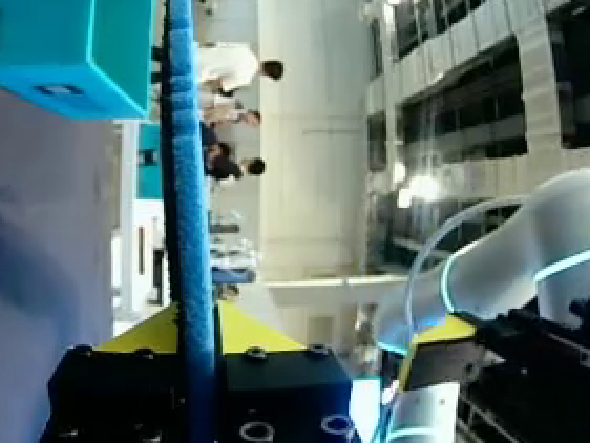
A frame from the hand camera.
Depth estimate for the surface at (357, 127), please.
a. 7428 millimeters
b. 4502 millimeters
a
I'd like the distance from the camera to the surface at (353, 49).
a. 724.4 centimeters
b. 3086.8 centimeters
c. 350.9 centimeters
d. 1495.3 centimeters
a
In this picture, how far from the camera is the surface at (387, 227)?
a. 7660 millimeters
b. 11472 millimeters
a
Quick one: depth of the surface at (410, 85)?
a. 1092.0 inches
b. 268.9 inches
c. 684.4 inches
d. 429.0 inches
b
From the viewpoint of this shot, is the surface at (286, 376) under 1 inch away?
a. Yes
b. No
b
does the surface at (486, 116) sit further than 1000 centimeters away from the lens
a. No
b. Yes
a
